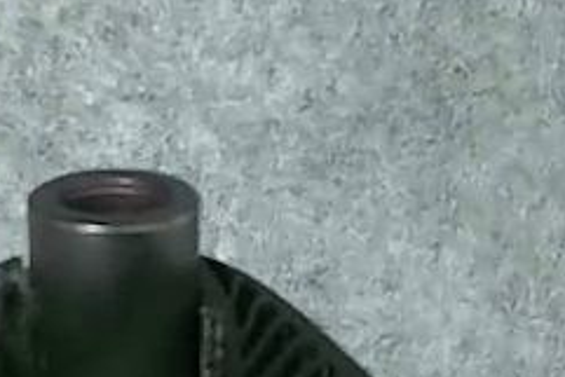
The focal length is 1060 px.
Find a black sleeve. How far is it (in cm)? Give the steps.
Pixel: (113, 347)
Edges: (36, 344), (198, 344)
Span in the image = 198 - 36 = 162 px
Actual span ≈ 2.0 cm
Depth = focal length * actual span / span in the image = 1060 * 2.0 / 162 = 13.1 cm
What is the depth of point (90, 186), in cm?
13.4
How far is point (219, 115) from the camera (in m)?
0.213
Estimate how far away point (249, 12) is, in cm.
21.0
